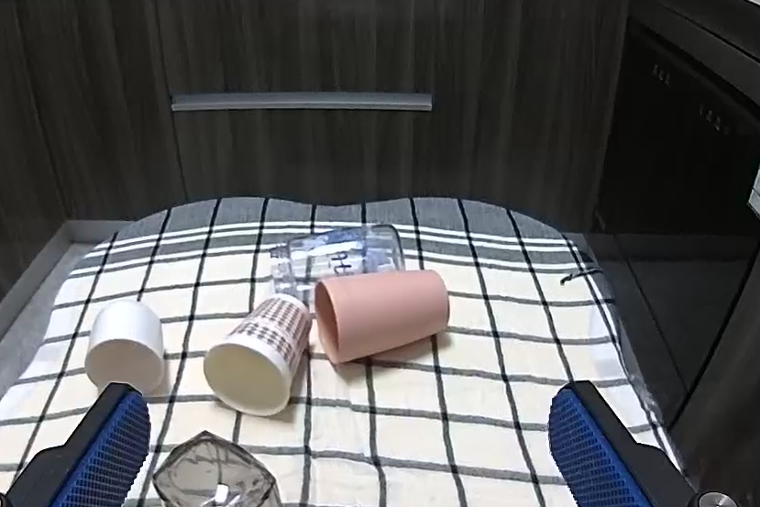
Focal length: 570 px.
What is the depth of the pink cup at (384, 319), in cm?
48.9
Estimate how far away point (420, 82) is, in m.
1.18
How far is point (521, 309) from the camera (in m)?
0.55
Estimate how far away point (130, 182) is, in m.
1.39
